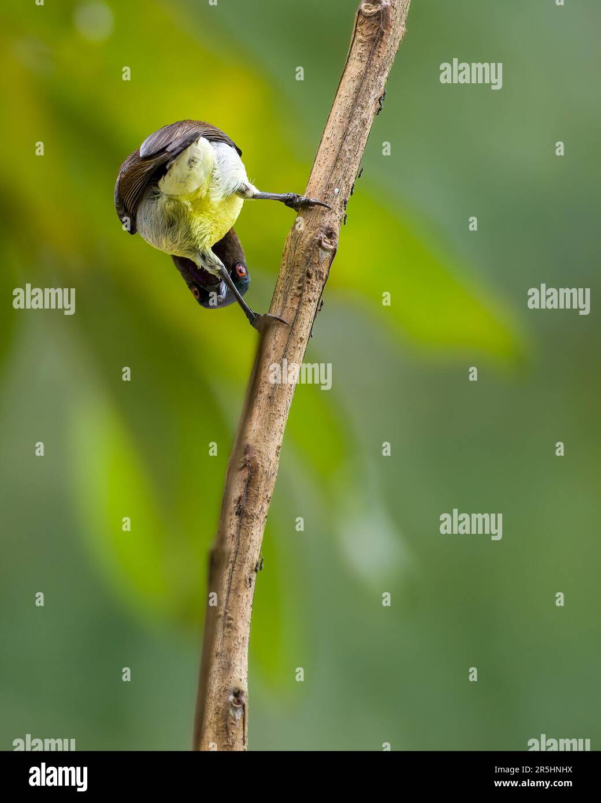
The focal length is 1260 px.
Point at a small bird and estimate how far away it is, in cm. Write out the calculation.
Location: (195, 208)
Edge pixels: (156, 131), (258, 328)
Size in pixels = √((258 - 156)² + (328 - 131)²) = 222 px
True size ≈ 6.2 cm
Distance = focal length · true size / size in pixels = 1260 · 6.2 / 222 = 35.2 cm
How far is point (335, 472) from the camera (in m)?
0.37
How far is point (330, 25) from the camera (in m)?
0.42
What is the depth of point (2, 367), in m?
0.33
